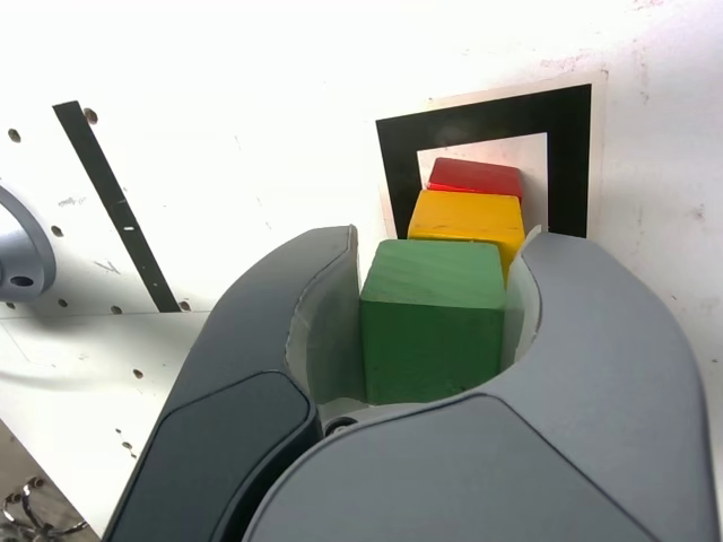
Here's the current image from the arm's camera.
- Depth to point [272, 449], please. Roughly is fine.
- 6 cm
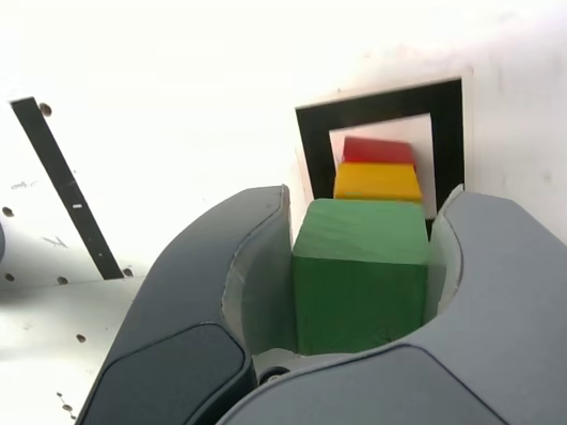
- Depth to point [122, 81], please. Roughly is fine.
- 27 cm
